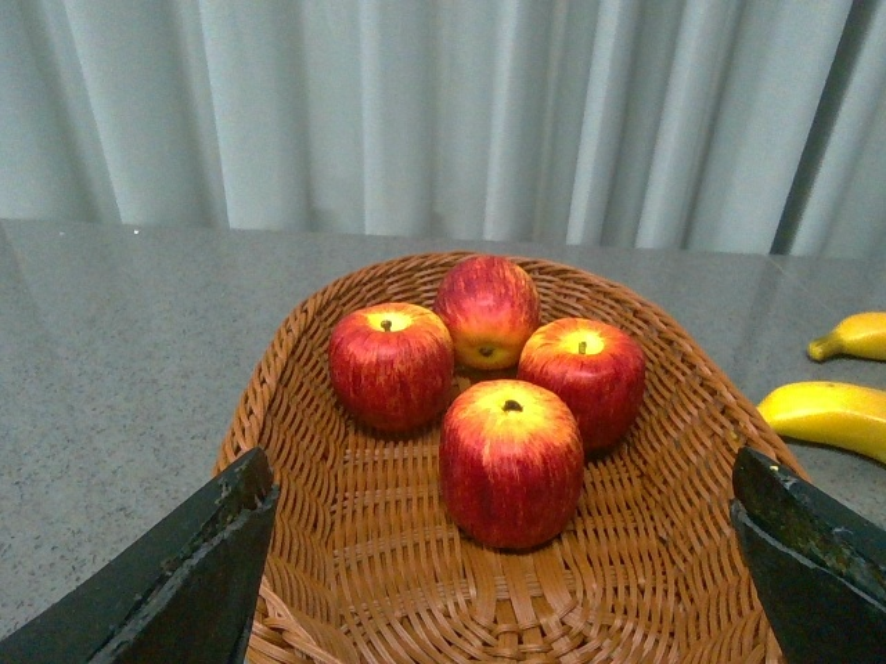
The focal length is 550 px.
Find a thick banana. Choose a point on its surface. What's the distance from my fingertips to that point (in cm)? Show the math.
Where the fingertips would meet: pixel (491, 456), depth: about 10.2 cm
Thick banana: pixel (841, 415), depth: about 32.7 cm
Ahead = object depth - fingertip depth = 32.7 - 10.2 = 22.5 cm
Right of the fingertips: about 22.9 cm
Down from the fingertips: about 2.4 cm
Straight-line distance = sqrt(ahead^2 + right^2 + down^2) = sqrt(22.5^2 + 22.9^2 + 2.4^2) = 32.2 cm
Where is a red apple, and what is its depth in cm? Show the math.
Pixel: (586, 360)
Edge pixels: (547, 324), (632, 421)
Apparent size = sqrt((632 - 547)^2 + (421 - 324)^2) = 129 px
Real size: about 6.9 cm
Distance = focal length * real size / apparent size = 550 * 6.9 / 129 = 29.4 cm
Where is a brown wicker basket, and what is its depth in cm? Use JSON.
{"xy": [374, 580], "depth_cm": 23.8}
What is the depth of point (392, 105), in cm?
58.5
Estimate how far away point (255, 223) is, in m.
0.656
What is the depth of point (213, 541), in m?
0.076
